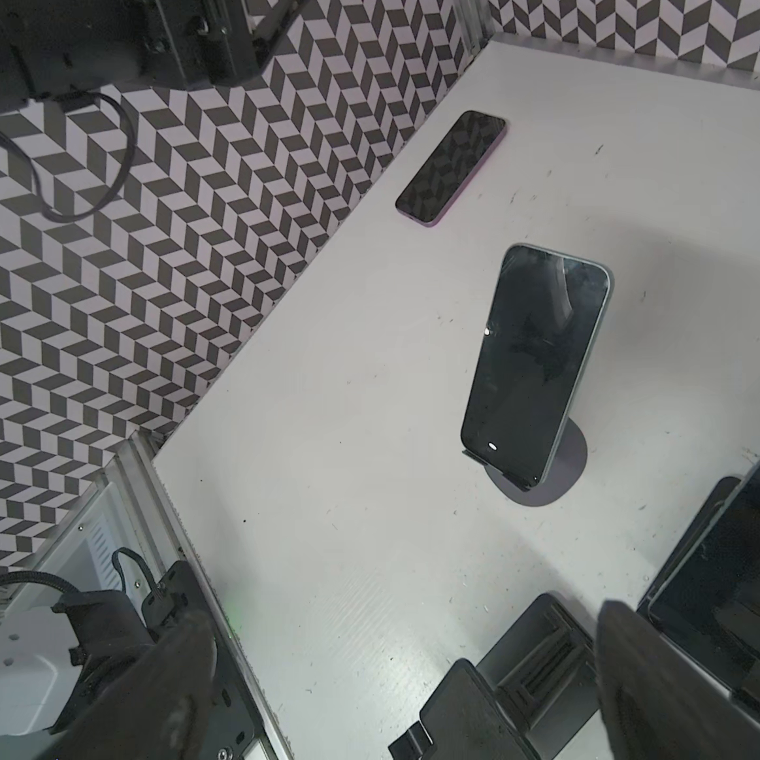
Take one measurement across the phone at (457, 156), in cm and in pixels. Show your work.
Physical size ≈ 15.1 cm
Edge pixels: (411, 218), (489, 115)
Size in the image = √((489 - 411)² + (218 - 115)²) = 129 px
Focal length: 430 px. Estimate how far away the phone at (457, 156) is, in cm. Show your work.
Depth = focal length · physical size / size in the image = 430 · 15.1 / 129 = 50.3 cm
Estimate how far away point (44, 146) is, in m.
0.40
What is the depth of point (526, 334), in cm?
28.1
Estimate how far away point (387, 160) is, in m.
0.65
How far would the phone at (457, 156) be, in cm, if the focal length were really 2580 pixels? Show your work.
Depth = focal length · physical size / size in the image = 2580 · 15.1 / 129 = 302.0 cm
